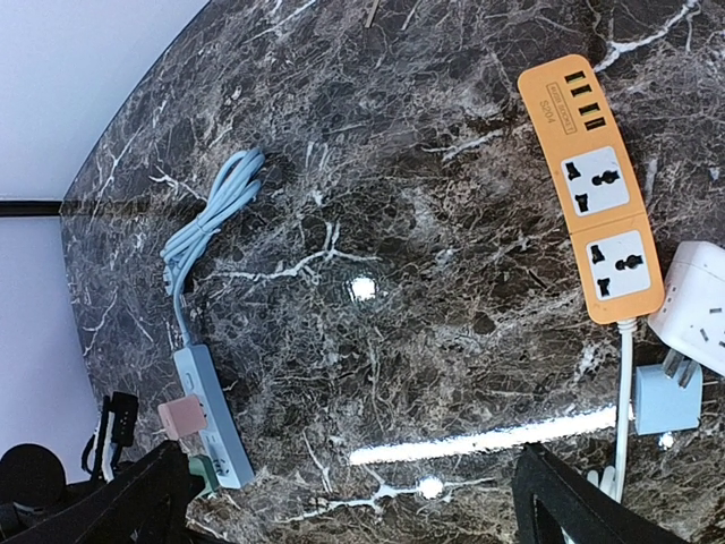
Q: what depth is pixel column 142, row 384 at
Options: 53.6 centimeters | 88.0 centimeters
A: 53.6 centimeters
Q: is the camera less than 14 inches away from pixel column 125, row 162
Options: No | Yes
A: No
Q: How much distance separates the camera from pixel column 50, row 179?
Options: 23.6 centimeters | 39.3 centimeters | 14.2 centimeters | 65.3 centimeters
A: 65.3 centimeters
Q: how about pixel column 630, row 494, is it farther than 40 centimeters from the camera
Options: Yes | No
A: No
